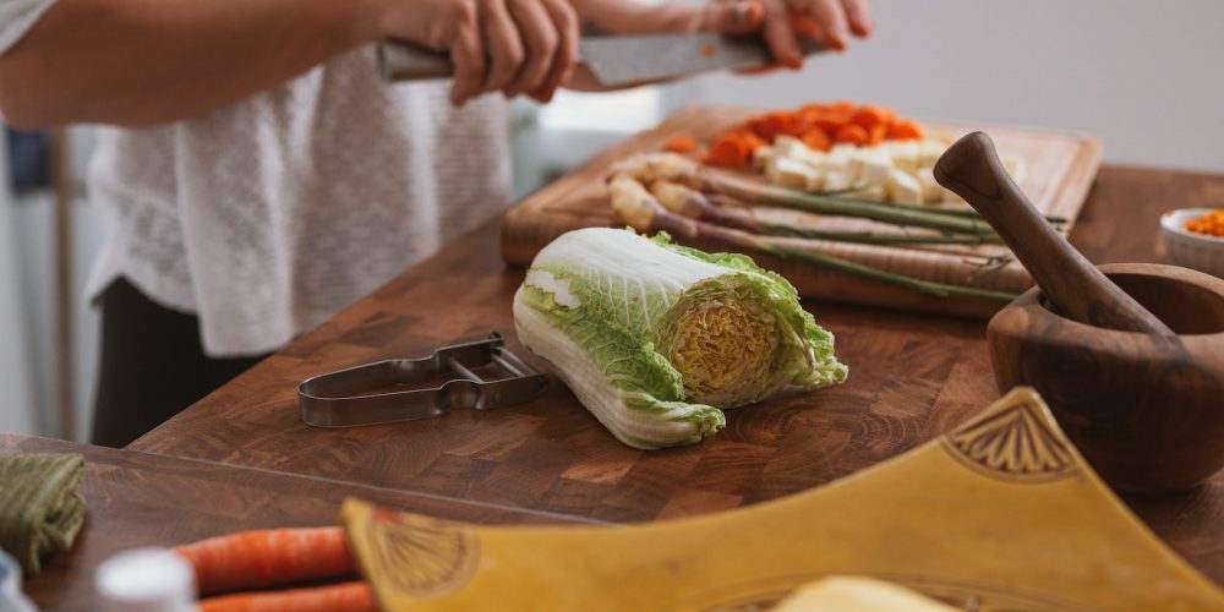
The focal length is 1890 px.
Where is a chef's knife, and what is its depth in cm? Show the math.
Position in the image: (613, 55)
Edges: (378, 63), (823, 48)
Size in the image = √((823 - 378)² + (63 - 48)²) = 445 px
Physical size ≈ 30.0 cm
Distance from the camera = focal length × physical size / size in the image = 1890 × 30.0 / 445 = 127.4 cm
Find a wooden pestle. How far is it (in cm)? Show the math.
Position in the image: (1038, 242)
Edges: (947, 149), (1173, 335)
Size in the image = √((1173 - 947)² + (335 - 149)²) = 293 px
Physical size ≈ 13.9 cm
Distance from the camera = focal length × physical size / size in the image = 1890 × 13.9 / 293 = 89.7 cm
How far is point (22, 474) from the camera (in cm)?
83.2
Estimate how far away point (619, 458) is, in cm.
91.6
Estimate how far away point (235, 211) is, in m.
1.319
